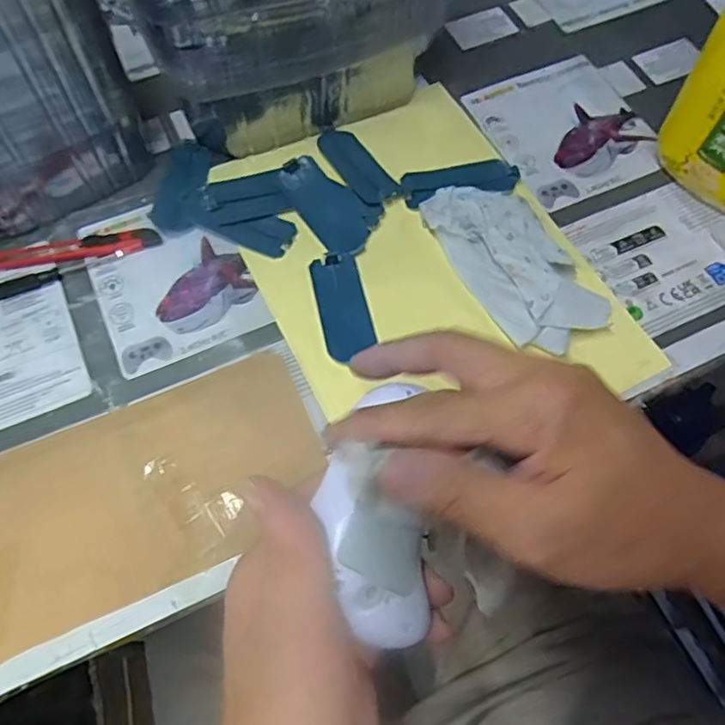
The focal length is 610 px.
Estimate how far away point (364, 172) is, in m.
0.445
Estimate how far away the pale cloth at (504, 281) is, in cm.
39.9
